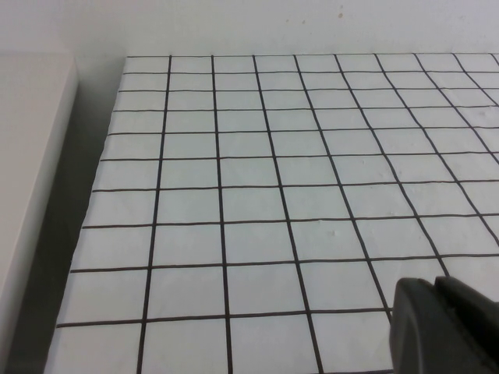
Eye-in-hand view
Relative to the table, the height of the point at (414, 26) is 1 in.
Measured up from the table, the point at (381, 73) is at 0 in.
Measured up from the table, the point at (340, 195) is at 0 in.
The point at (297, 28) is 1 in above the table.
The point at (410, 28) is 1 in above the table.
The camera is 9 in above the table.
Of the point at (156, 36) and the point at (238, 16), the point at (156, 36) is lower.
